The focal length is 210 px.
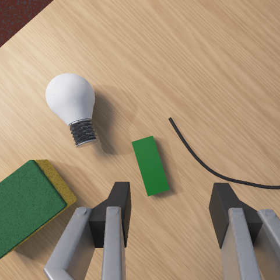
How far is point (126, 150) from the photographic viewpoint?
259mm

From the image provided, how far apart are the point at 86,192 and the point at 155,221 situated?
0.090m

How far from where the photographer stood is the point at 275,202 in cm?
24.3

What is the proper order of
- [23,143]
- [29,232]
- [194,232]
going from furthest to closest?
[23,143] > [194,232] > [29,232]

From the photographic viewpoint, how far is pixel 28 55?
27.5cm

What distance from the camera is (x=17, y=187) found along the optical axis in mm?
226

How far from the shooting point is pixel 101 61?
26.9 cm

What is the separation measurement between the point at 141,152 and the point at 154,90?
0.268 feet

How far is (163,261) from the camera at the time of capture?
0.246m

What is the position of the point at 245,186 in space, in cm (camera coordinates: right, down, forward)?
(13.0, 5.7, 24.7)

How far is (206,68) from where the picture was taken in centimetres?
26.1

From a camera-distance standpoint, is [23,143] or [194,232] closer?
[194,232]

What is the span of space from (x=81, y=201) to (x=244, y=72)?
0.261 metres

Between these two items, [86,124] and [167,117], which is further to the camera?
[167,117]

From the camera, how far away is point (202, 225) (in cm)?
24.6

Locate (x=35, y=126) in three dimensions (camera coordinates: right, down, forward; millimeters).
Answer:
(-130, -16, 267)

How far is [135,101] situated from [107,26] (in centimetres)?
10.7
